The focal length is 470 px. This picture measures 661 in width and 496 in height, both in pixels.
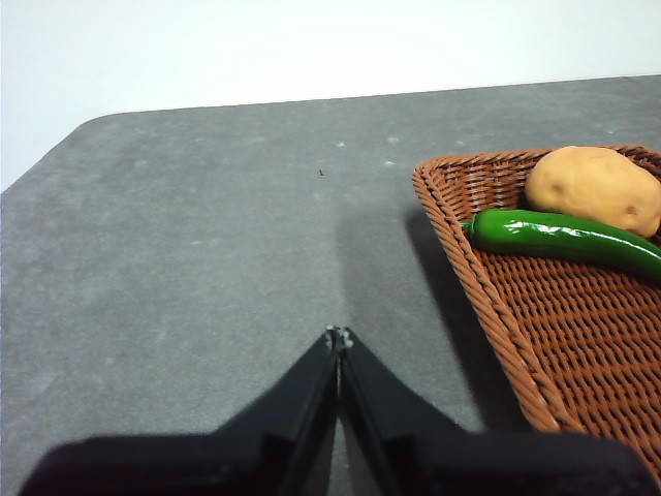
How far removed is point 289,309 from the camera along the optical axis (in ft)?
1.056

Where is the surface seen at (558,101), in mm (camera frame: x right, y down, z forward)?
(313, -209, 672)

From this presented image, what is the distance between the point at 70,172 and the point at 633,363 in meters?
0.565

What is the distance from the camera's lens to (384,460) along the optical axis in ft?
0.233

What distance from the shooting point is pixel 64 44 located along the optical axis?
66.0cm

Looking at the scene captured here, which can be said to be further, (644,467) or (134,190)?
(134,190)

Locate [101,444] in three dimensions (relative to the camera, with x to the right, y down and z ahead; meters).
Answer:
(-0.028, 0.023, 0.056)

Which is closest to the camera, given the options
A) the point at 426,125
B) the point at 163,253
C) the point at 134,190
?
the point at 163,253

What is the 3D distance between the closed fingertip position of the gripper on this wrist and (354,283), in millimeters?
210

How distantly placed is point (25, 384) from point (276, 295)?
6.22 inches

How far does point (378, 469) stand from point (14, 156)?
2.792 ft

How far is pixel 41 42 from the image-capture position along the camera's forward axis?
0.655m

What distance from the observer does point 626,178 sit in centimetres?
31.8

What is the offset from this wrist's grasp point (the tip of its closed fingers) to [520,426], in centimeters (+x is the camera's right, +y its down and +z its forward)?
(9.2, 6.3, 10.5)

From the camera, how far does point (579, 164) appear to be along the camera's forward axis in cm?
32.6

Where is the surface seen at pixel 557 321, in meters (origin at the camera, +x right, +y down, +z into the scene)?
(0.130, 0.044, 0.280)

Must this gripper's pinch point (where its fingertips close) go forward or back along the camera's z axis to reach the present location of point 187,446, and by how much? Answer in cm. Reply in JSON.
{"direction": "back", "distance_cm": 7.8}

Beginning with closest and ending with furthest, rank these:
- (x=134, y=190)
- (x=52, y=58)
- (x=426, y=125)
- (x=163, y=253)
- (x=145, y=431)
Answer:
(x=145, y=431) → (x=163, y=253) → (x=134, y=190) → (x=426, y=125) → (x=52, y=58)

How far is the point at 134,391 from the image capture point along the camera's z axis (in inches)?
10.55

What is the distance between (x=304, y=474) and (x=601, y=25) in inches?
33.32

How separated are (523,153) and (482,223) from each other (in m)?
0.079

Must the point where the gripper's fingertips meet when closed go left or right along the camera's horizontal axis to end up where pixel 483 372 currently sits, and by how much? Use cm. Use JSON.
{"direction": "right", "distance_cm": 8.3}

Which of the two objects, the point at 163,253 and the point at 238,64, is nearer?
the point at 163,253

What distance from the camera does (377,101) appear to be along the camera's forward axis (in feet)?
2.356

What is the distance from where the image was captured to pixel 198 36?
0.673m

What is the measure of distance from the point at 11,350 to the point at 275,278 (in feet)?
0.571

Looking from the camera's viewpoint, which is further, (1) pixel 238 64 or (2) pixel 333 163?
(1) pixel 238 64
